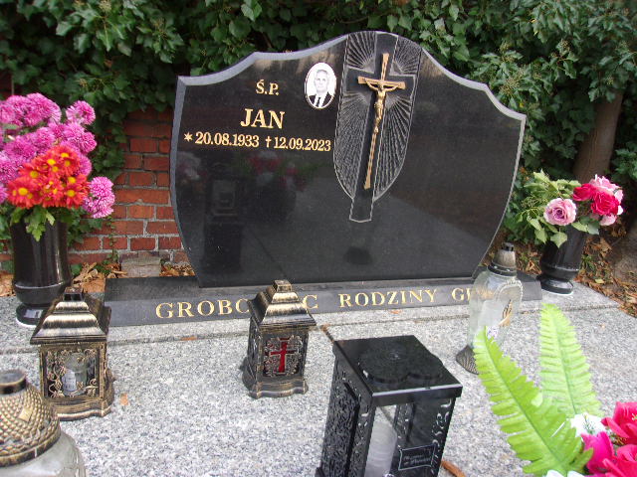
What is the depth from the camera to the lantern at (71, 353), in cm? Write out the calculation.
Edges: (67, 287), (74, 420)
Real size across the view ≈ 26.5 cm
Size in pixels = √((74 - 67)² + (420 - 287)²) = 133 px
Focal length ≈ 500 px
Depth = focal length × real size / size in pixels = 500 × 26.5 / 133 = 99.6 cm
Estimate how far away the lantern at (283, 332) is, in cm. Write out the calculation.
Edges: (286, 280), (272, 397)
Real size across the view ≈ 26.7 cm
Size in pixels = √((286 - 272)² + (397 - 280)²) = 118 px
Depth = focal length × real size / size in pixels = 500 × 26.7 / 118 = 113.1 cm
